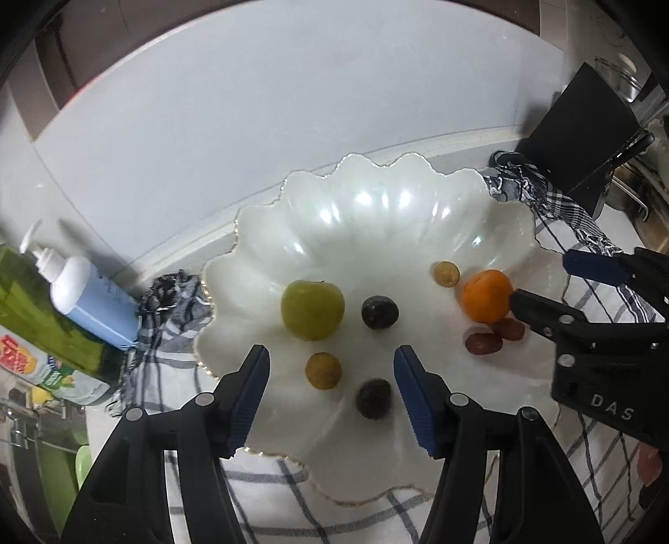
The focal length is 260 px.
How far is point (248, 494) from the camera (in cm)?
14.5
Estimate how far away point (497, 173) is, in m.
0.286
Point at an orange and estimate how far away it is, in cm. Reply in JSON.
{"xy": [484, 295], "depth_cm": 16.6}
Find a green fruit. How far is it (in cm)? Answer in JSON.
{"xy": [312, 306], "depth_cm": 17.6}
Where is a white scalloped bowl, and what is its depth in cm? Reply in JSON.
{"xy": [370, 229], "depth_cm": 24.9}
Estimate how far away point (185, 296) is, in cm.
23.3
